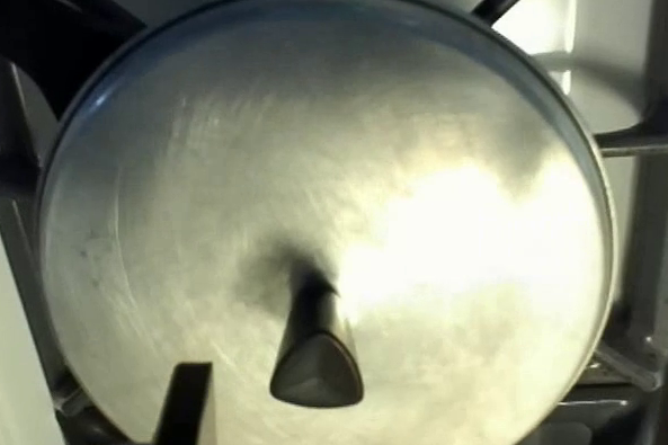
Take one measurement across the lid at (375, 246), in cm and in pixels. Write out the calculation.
Physical size ≈ 15.0 cm
Opposite edges: (41, 246), (612, 246)
Size in pixels = 612 - 41 = 571 px
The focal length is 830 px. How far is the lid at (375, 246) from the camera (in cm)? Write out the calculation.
Depth = focal length · physical size / size in pixels = 830 · 15.0 / 571 = 21.8 cm
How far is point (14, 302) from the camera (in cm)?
34.3
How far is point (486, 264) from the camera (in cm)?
21.3
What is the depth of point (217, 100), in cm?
19.8
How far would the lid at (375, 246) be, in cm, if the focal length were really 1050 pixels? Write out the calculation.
Depth = focal length · physical size / size in pixels = 1050 · 15.0 / 571 = 27.6 cm
